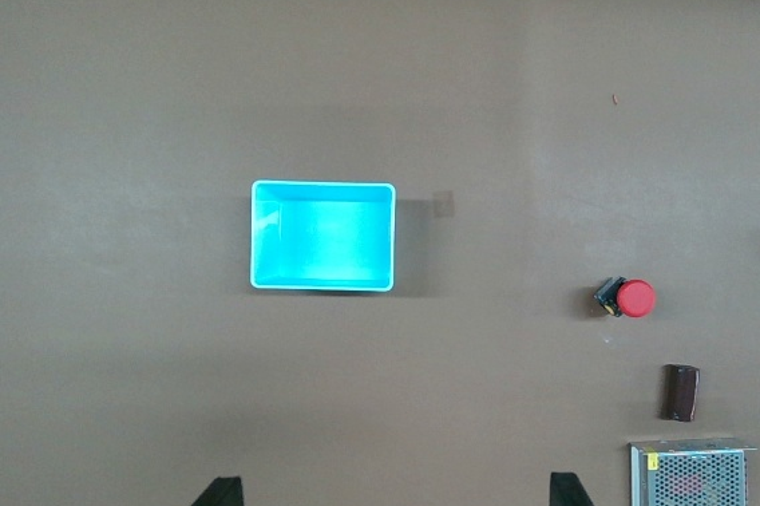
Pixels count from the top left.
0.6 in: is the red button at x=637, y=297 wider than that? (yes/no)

yes

